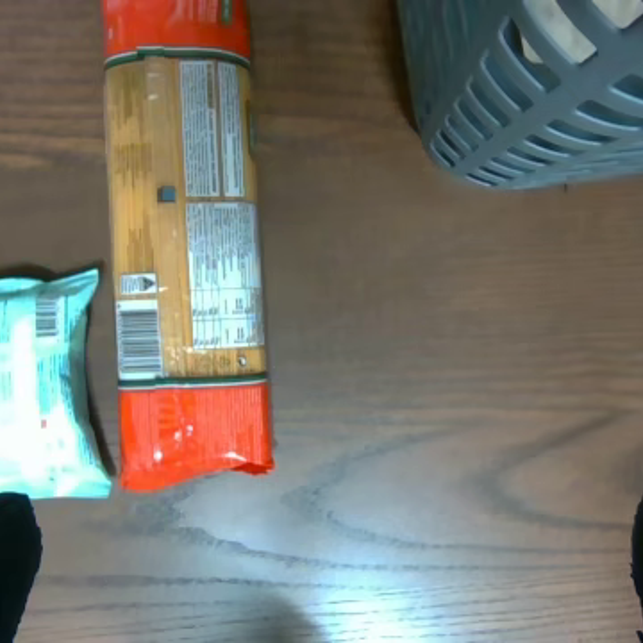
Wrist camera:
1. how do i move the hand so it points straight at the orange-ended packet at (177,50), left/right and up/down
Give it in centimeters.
left: 7.2, up: 6.6
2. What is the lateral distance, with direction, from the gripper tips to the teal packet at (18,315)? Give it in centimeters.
left: 15.7
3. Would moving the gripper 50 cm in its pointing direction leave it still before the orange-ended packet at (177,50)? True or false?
false
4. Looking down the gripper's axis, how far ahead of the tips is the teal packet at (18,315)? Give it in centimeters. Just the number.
21.0
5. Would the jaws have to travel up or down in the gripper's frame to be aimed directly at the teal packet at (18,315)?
down
